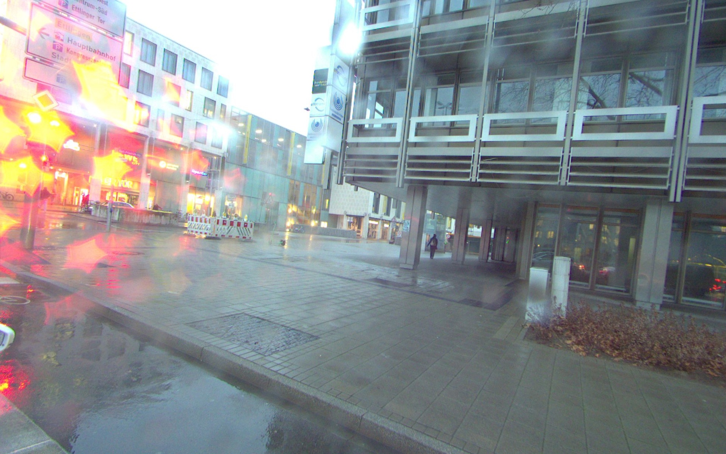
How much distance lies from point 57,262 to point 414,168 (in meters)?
9.96

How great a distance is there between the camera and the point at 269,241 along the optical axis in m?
20.5

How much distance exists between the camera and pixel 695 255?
1009 inches

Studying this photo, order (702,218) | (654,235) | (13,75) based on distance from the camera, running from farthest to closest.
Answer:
(702,218)
(654,235)
(13,75)

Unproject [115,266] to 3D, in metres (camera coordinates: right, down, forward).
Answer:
(-5.62, 0.65, 8.41)

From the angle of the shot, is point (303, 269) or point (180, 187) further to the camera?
point (180, 187)

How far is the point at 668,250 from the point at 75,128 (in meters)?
52.1

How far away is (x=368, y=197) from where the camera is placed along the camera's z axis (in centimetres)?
7497

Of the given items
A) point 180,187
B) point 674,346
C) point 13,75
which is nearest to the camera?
point 674,346

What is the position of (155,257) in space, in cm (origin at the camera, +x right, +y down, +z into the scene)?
(-569, 54, 1016)

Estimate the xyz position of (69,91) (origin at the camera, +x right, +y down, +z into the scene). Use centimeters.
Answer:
(-757, -360, 957)

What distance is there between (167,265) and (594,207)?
46.7 ft

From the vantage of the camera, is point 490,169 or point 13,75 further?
point 490,169

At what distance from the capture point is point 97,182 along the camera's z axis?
4050 cm

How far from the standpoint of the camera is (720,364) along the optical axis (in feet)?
18.1

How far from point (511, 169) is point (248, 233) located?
46.1 ft

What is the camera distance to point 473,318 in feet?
22.9

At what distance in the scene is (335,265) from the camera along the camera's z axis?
1323cm

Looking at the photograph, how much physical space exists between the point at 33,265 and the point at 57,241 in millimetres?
4664

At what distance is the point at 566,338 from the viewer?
249 inches

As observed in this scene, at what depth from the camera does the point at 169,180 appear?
166 feet

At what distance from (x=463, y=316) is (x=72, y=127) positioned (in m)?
49.6
